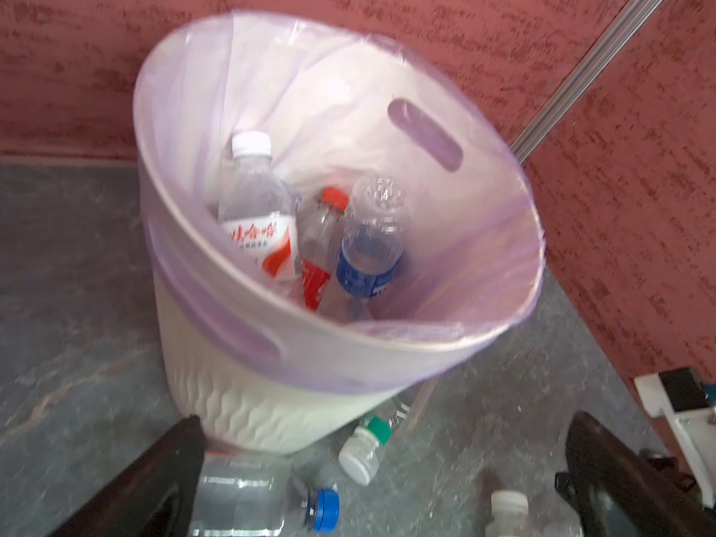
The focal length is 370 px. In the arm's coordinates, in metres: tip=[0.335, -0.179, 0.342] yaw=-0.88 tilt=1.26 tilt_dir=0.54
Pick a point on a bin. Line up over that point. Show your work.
Bin: at (261, 411)
Going straight down, the gripper lands: below the picture
Error right in the picture ~ -0.009 m
Error up in the picture ~ 0.058 m
Picture right, in the arm's axes = (cos(yaw), sin(yaw)) = (cos(-0.88), sin(-0.88)) = (0.637, -0.771)
Picture up, in the arm's axes = (-sin(yaw), cos(yaw)) = (0.771, 0.637)
Move = error right * picture right + error up * picture up = -0.009 * (0.637, -0.771) + 0.058 * (0.771, 0.637) = (0.039, 0.044) m
Target = tip + move = (0.335, -0.179) + (0.039, 0.044) = (0.374, -0.135) m
Length of the move = sqrt(0.039**2 + 0.044**2) = 0.059 m
Lined up to begin with (within 0.02 m)? 0.059 >= 0.02, so no
